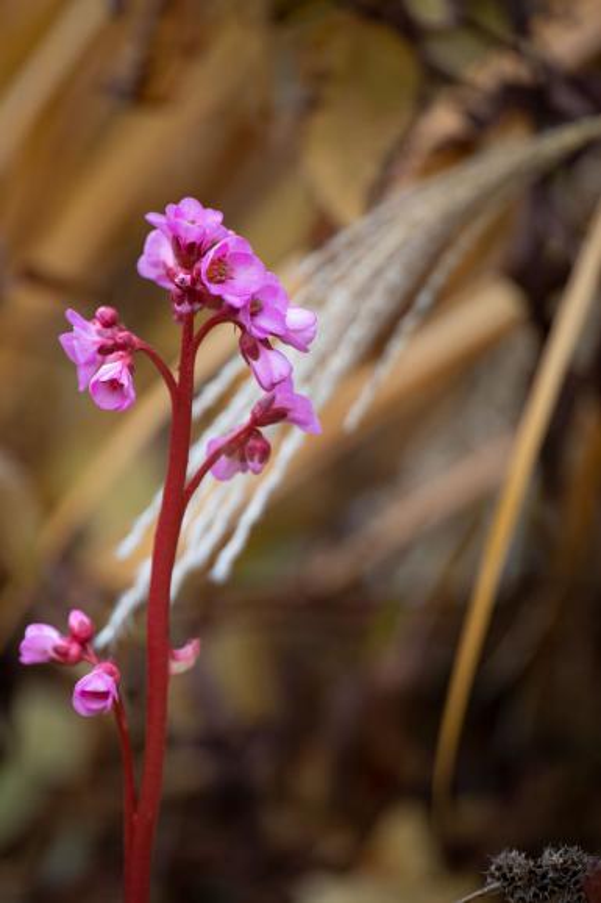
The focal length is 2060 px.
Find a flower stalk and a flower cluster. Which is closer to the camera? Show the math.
Flower stalk: at (245, 449), depth ≈ 63.7 cm
Flower cluster: at (225, 297), depth ≈ 57.9 cm
Comparison: 57.9 < 63.7
Closer to the camera: flower cluster
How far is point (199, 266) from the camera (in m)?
0.588
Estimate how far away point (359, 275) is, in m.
0.907
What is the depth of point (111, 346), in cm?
60.2
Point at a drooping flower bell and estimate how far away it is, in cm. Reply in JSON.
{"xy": [239, 453], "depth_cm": 63.9}
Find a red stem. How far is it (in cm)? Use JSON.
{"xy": [160, 624], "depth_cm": 60.9}
